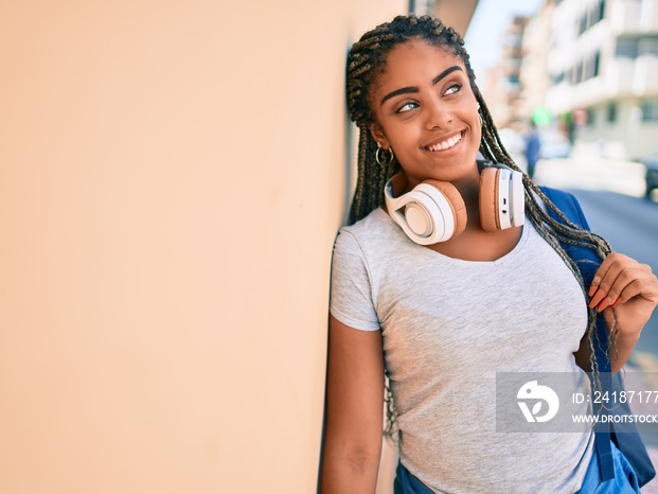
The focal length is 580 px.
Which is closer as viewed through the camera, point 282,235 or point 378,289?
point 282,235

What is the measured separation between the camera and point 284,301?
44.0 inches

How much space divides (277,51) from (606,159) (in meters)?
36.2

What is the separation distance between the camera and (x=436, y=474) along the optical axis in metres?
1.55

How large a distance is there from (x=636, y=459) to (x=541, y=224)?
34.6 inches

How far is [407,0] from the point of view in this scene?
13.5 feet

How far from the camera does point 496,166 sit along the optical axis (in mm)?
1738

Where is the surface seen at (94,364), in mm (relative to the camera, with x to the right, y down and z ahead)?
(-219, 109, 540)

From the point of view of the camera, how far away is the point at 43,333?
0.48 m

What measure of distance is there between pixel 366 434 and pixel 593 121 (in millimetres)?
40837

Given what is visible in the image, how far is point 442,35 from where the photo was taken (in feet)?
5.44

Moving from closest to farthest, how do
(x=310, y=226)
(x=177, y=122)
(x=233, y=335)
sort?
(x=177, y=122)
(x=233, y=335)
(x=310, y=226)

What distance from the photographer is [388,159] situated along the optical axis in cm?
182

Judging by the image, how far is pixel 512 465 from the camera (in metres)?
1.49

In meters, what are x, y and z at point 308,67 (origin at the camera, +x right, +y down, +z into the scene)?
(-0.04, -0.38, 1.23)

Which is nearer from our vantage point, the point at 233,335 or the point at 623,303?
the point at 233,335

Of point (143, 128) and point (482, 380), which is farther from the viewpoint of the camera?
point (482, 380)

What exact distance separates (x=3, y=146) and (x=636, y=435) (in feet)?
6.82

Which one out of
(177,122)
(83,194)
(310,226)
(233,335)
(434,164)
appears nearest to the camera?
(83,194)

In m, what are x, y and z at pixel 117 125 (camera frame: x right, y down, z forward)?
(-0.20, -0.12, 0.55)

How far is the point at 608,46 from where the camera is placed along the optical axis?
3140 centimetres

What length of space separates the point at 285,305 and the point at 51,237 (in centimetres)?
67

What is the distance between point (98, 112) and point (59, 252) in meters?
0.13
